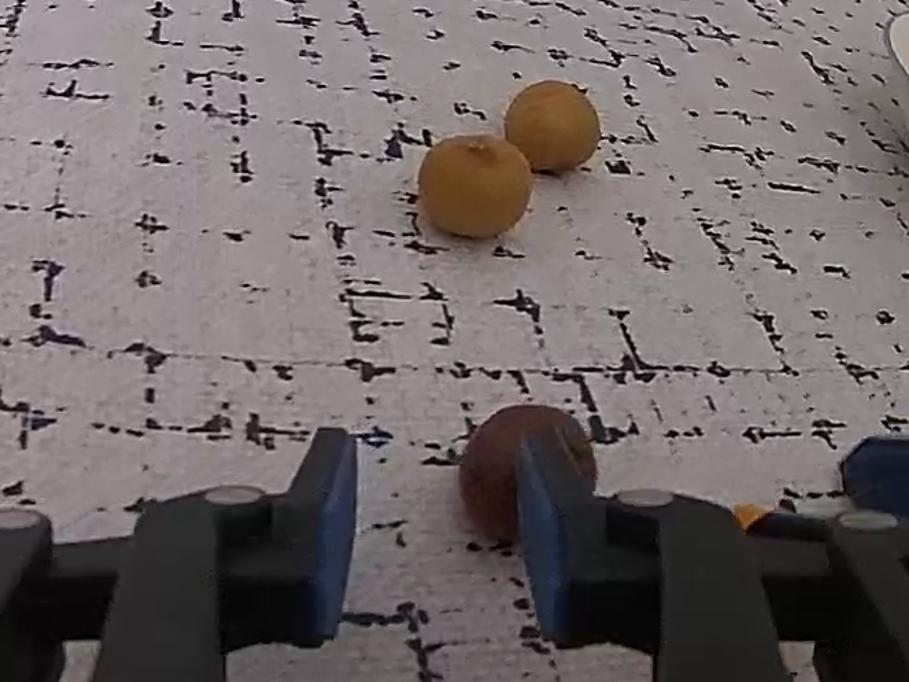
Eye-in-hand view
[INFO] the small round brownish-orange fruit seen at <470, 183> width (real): 28mm
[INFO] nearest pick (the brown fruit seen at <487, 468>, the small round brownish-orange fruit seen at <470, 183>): the brown fruit
